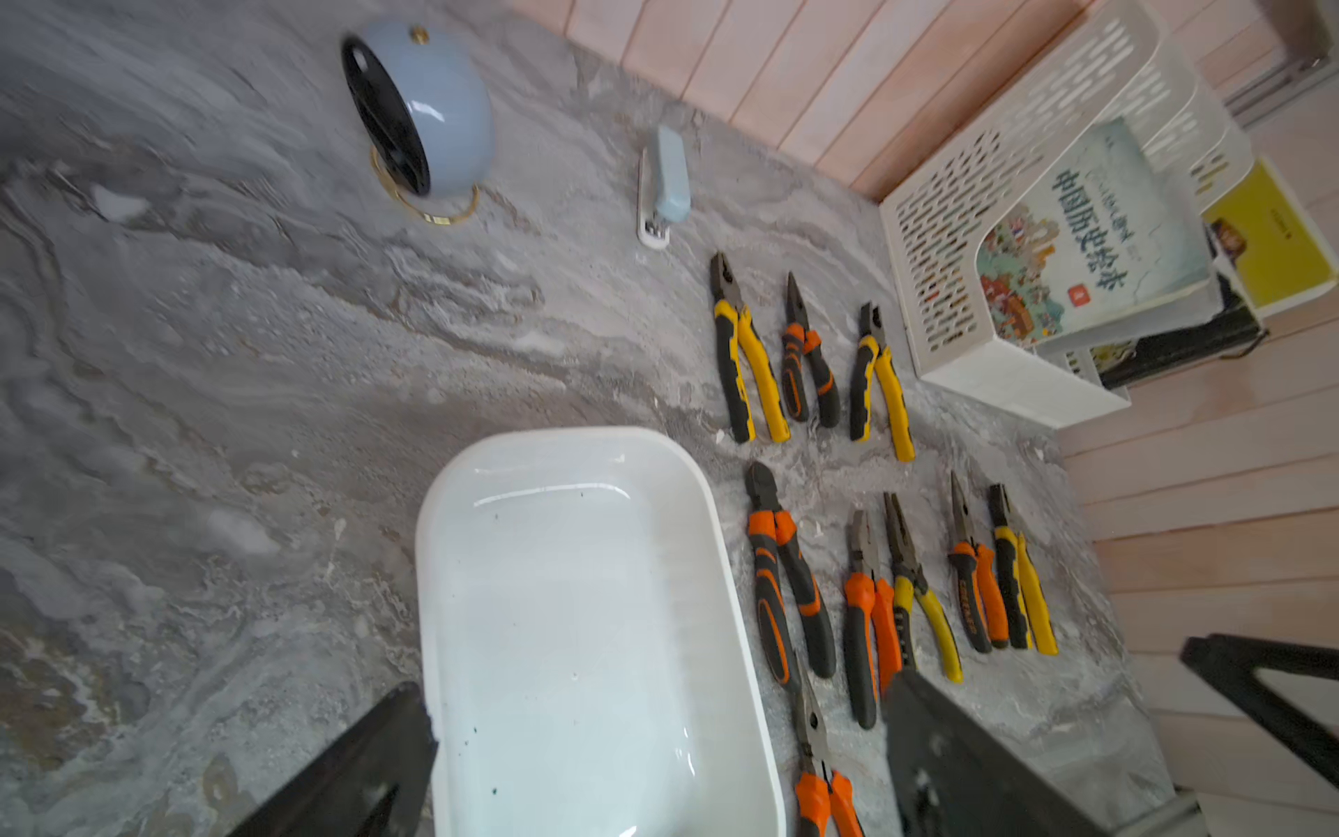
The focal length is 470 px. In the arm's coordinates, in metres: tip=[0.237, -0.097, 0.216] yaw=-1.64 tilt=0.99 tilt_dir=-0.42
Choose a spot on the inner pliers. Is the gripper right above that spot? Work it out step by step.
Inner pliers: pixel (736, 333)
Spot straight below the gripper: (492, 675)
Error right in the picture ≈ 0.169 m
Error up in the picture ≈ 0.249 m
Picture right, in the arm's axes = (cos(yaw), sin(yaw)) = (cos(-1.64), sin(-1.64)) = (-0.069, -0.998)
Picture up, in the arm's axes = (-sin(yaw), cos(yaw)) = (0.998, -0.069)
Move = error right × picture right + error up × picture up = 0.169 × (-0.069, -0.998) + 0.249 × (0.998, -0.069) = (0.237, -0.186) m
Goal = tip + move = (0.237, -0.097) + (0.237, -0.186) = (0.474, -0.283) m
Distance to move = √(0.237² + (-0.186)²) = 0.301 m
Lined up (within 0.02 m)? 0.301 ≥ 0.02, so no
